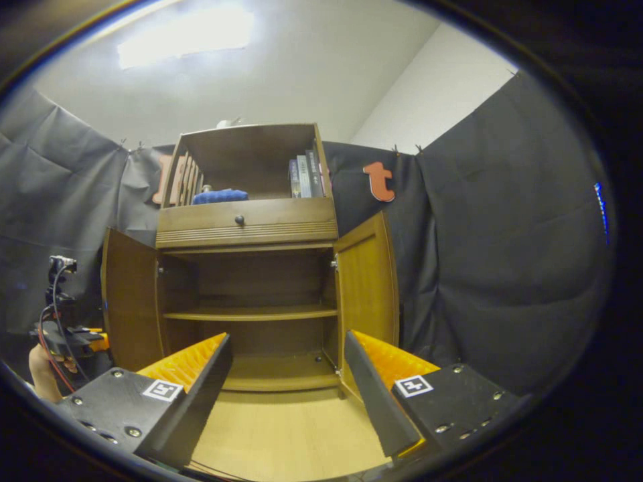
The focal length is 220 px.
<question>how far away is the spot at <339, 355> from the camera in this shot
A: 58 cm
B: 37 cm</question>
<answer>A: 58 cm</answer>
<question>Is the spot at <409, 224> less than 200 cm out from the lens?
A: Yes
B: No</question>
<answer>A: Yes</answer>
<question>Estimate the camera's range to the spot at <215, 134>.
A: 76 cm
B: 37 cm</question>
<answer>A: 76 cm</answer>
<question>Camera distance of the spot at <275, 185>?
A: 110 cm
B: 27 cm
C: 55 cm</question>
<answer>A: 110 cm</answer>
<question>Depth check: is the spot at <366, 314> in front of the spot at <406, 106> from the camera's point of view?
A: Yes
B: No</question>
<answer>A: Yes</answer>
<question>depth from camera for the spot at <428, 130>
A: 146 cm
B: 74 cm
C: 104 cm
D: 52 cm</question>
<answer>A: 146 cm</answer>
